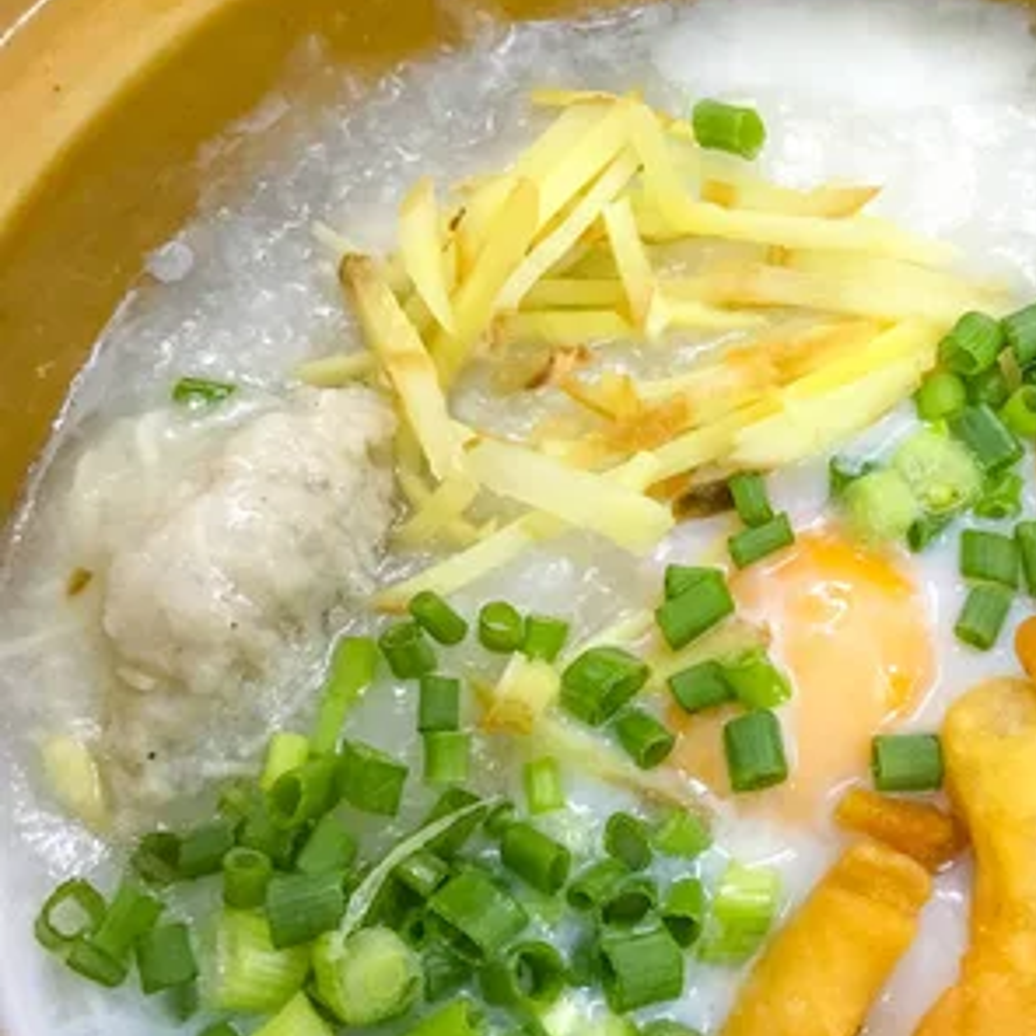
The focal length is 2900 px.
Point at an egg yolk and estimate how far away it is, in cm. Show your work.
Position in the image: (827, 666)
Opposite edges: (771, 810), (869, 551)
Size in the image = sqrt((869 - 771)^2 + (810 - 551)^2) = 277 px
Real size: about 2.9 cm
Depth = focal length * real size / size in the image = 2900 * 2.9 / 277 = 30.4 cm
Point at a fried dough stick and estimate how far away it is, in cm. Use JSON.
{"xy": [995, 981], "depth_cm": 27.3}
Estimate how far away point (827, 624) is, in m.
0.30
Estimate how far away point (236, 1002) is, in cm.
28.2
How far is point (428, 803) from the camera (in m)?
0.30
